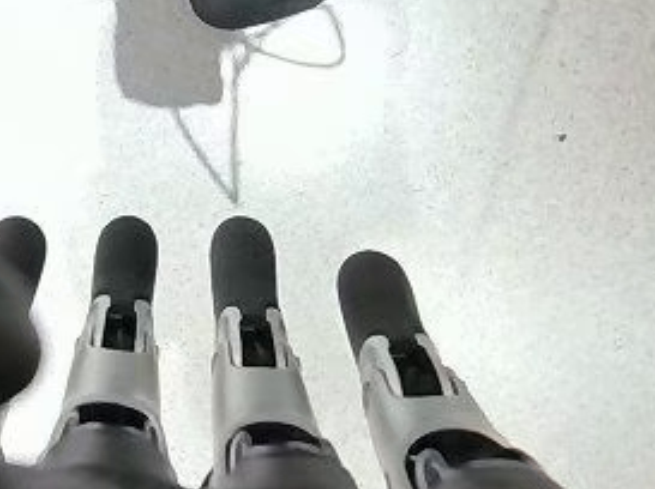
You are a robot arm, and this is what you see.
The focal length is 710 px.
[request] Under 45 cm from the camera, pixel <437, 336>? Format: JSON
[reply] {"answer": false}
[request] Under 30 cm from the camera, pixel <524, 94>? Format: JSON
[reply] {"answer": false}
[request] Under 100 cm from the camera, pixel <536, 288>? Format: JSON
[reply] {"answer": true}
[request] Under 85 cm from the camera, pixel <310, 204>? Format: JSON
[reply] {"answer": true}
